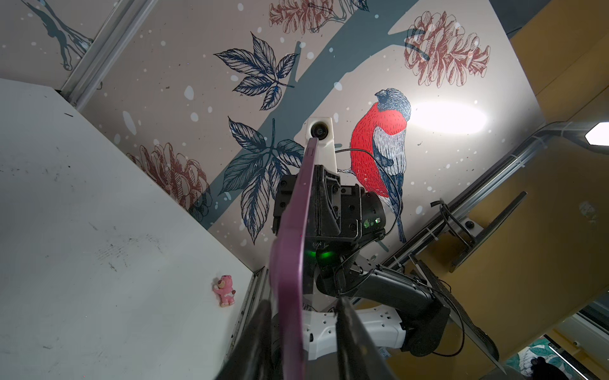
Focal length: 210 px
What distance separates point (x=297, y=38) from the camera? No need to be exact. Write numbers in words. fifty-six centimetres
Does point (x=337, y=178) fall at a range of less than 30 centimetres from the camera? yep
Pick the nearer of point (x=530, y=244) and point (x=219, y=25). point (x=219, y=25)
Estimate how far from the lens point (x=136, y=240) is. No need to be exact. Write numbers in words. forty-four centimetres
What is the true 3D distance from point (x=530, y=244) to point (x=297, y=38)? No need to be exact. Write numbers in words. ninety-five centimetres
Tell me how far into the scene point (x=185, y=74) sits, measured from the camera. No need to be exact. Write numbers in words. fifty-nine centimetres
